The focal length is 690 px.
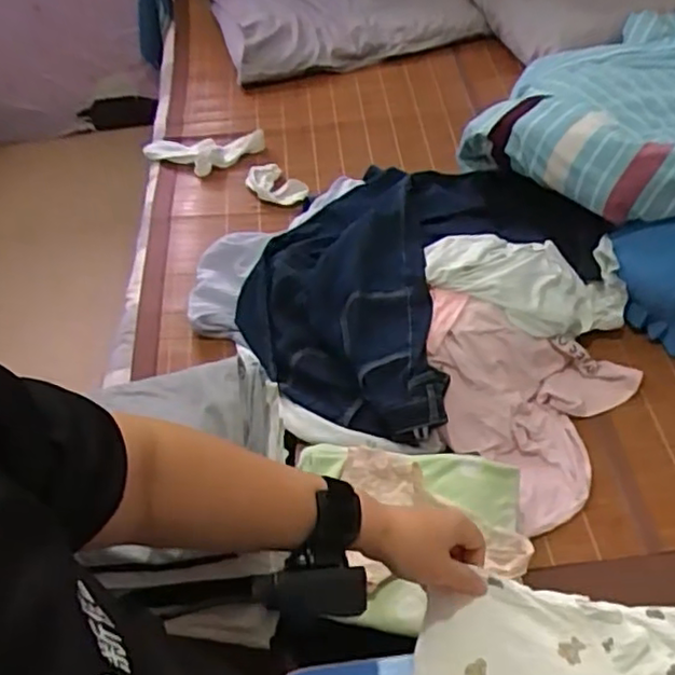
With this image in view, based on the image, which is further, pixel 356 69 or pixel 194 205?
pixel 356 69

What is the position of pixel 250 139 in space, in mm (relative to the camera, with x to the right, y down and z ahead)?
(-203, -462, 1615)

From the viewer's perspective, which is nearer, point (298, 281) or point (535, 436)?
point (535, 436)

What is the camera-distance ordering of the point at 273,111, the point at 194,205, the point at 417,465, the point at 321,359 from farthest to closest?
the point at 273,111
the point at 194,205
the point at 321,359
the point at 417,465

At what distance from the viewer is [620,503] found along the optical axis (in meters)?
0.998

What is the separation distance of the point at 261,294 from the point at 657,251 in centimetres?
67.2

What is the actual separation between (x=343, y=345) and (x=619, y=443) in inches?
18.37

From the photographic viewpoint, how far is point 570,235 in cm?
118.1

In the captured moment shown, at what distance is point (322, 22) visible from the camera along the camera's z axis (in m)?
1.862

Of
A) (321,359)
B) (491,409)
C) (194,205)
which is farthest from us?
(194,205)

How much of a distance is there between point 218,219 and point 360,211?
36.1 cm

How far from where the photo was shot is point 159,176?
163.0cm

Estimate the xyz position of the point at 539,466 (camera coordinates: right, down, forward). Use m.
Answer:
(0.302, 0.193, 1.034)

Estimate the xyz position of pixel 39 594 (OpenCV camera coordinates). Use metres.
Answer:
(-0.092, 0.079, 0.213)

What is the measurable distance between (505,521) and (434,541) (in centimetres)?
38.8

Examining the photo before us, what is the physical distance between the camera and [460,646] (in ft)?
1.747

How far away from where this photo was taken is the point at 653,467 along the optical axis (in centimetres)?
102.8

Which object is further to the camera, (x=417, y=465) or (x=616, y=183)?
(x=616, y=183)

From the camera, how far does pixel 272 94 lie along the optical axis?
73.38 inches

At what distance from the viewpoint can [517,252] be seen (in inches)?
45.17

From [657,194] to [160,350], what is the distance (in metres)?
0.879

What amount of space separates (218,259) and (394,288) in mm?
390

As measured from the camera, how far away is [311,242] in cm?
127.1
